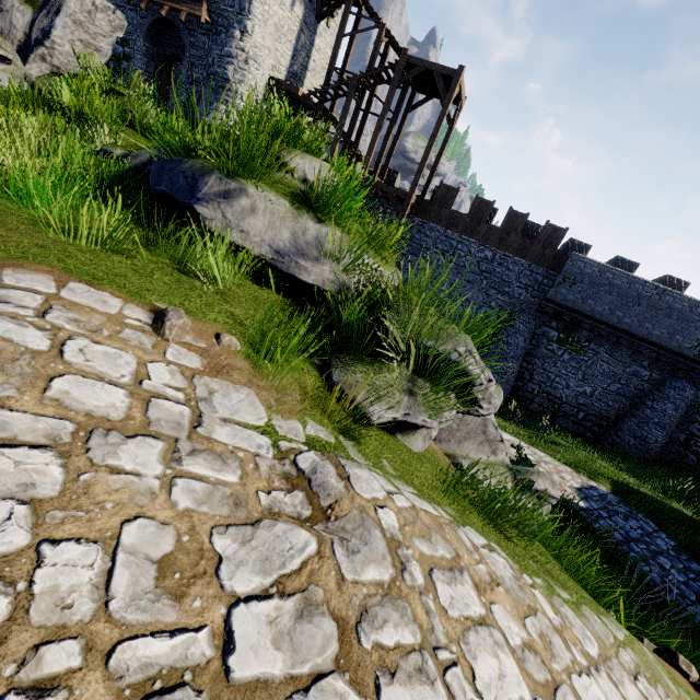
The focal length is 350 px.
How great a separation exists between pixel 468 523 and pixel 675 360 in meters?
22.2

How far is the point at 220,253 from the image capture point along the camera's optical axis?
143 inches

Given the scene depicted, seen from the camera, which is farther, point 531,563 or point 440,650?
point 531,563

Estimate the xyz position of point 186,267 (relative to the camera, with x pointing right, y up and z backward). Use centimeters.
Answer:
(-166, 84, -356)

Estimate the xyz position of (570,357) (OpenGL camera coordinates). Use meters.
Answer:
(12.52, -0.40, -19.89)

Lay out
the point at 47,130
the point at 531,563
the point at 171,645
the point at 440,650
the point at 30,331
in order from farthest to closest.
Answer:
the point at 47,130
the point at 531,563
the point at 30,331
the point at 440,650
the point at 171,645

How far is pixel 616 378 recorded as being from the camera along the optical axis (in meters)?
19.4

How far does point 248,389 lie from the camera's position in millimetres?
2645

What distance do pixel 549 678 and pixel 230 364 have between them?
275cm

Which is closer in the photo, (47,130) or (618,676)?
(618,676)

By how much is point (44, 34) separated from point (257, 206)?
1007 cm

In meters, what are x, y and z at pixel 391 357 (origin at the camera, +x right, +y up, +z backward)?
(0.46, -0.08, -3.89)

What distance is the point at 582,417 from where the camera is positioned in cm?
2056

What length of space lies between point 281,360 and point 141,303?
1141mm

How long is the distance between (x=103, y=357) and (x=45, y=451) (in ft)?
2.47

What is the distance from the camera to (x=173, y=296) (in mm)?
3000

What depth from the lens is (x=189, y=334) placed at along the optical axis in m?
2.72

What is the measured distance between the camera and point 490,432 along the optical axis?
5258 millimetres

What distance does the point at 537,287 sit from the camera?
19.5 meters

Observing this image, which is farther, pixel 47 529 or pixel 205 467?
pixel 205 467

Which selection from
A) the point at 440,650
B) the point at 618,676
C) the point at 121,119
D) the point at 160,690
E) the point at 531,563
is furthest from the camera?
the point at 121,119

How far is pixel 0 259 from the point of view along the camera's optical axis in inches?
89.0

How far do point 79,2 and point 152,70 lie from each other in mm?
14286
